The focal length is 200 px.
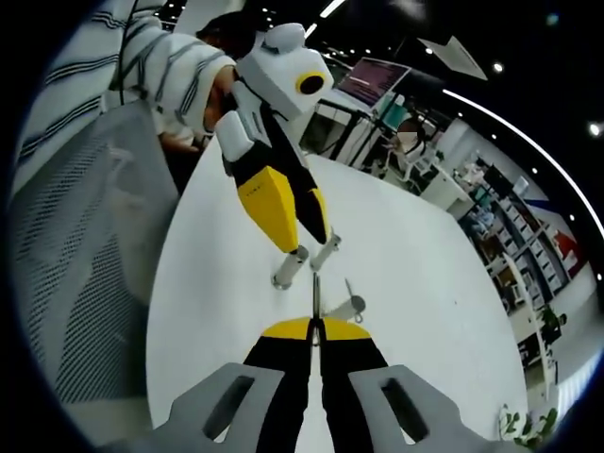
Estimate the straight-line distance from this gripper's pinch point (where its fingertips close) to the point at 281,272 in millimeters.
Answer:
103

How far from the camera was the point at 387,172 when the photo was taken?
2.258 meters

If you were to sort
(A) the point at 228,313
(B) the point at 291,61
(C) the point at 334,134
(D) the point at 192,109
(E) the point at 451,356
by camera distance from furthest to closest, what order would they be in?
1. (C) the point at 334,134
2. (E) the point at 451,356
3. (A) the point at 228,313
4. (D) the point at 192,109
5. (B) the point at 291,61

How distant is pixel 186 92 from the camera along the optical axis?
0.434ft

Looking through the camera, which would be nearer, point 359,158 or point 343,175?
point 343,175

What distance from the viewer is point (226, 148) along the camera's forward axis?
10.9cm

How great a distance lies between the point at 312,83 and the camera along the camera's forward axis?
5.34 inches

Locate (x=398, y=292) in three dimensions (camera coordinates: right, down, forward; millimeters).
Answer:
(155, 109, 320)

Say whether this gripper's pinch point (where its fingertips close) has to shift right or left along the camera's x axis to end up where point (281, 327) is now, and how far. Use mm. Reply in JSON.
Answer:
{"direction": "left", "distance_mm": 19}

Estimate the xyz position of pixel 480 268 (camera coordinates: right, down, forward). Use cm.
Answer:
(77.8, 17.5, 66.3)

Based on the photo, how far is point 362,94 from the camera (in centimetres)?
59.6

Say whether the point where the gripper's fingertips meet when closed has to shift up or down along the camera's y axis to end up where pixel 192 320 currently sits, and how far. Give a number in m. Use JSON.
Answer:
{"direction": "down", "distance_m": 0.029}

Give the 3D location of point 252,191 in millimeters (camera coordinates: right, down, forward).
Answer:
(-36, -24, 115)

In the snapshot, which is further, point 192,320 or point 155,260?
point 155,260

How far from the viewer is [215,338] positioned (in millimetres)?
160

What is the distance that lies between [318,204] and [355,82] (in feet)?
2.581

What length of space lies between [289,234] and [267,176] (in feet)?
0.119

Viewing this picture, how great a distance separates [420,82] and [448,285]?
1.838 m

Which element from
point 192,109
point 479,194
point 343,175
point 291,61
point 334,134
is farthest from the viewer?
point 479,194

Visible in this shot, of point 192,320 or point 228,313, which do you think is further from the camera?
point 228,313

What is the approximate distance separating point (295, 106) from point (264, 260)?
185 mm

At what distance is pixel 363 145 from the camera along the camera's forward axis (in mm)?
1856

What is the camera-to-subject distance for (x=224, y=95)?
0.428 ft

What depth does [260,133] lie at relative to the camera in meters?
0.117

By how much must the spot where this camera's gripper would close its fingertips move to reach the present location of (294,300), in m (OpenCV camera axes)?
(-0.024, 0.023, 0.105)

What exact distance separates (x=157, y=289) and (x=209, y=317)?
0.217ft

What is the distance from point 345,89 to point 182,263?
0.863 meters
